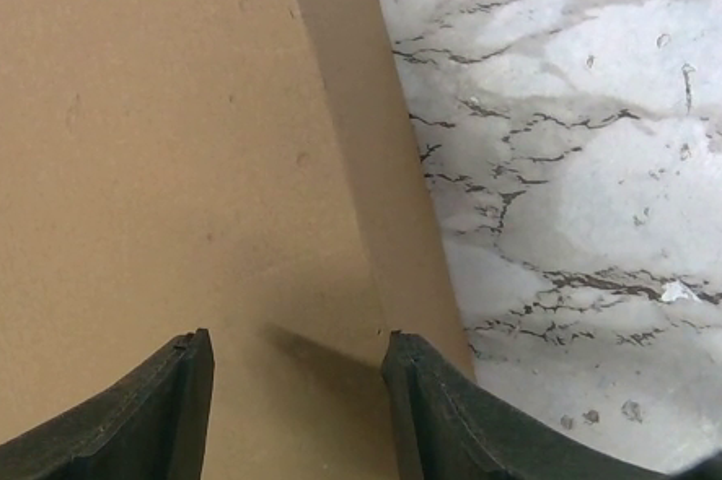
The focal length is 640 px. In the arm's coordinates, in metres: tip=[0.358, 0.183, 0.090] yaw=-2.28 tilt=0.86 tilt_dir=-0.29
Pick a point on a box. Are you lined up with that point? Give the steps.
Box: pixel (119, 78)
Going straight down, the gripper lands at: (323, 338)
Error right in the image: about -0.059 m
Error up in the image: about 0.069 m
Image right, in the arm's axes = (cos(yaw), sin(yaw)) = (cos(-2.28), sin(-2.28)) = (-0.651, -0.759)
Image up, in the arm's axes = (-sin(yaw), cos(yaw)) = (0.759, -0.651)
Move = error right * image right + error up * image up = -0.059 * (-0.651, -0.759) + 0.069 * (0.759, -0.651) = (0.091, 0.000) m
New position = tip + move = (0.358, 0.183) + (0.091, 0.000) = (0.449, 0.183) m
Length of the move = sqrt(0.091^2 + 0.000^2) = 0.091 m
Lined up (within 0.02 m)? 0.091 >= 0.02, so no
